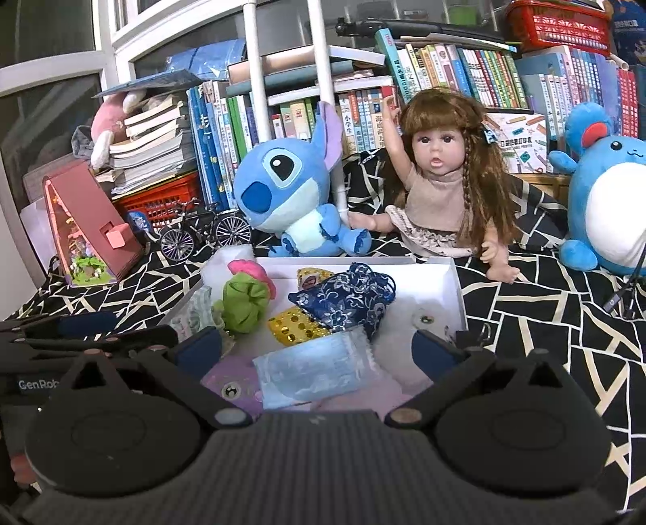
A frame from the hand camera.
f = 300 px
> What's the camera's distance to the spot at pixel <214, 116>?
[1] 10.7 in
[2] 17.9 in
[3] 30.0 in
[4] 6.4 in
2
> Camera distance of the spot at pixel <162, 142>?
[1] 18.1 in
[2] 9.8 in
1
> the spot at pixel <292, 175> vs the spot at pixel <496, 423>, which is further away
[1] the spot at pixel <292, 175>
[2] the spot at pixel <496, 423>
1
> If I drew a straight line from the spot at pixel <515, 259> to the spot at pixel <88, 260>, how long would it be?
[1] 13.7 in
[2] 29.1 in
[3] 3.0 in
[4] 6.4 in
2
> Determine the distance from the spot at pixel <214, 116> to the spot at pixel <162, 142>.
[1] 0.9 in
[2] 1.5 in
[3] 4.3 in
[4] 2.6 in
3
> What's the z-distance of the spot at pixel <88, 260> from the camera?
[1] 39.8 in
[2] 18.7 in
2
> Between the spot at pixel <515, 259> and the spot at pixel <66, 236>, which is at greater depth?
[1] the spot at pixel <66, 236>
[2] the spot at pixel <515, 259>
1
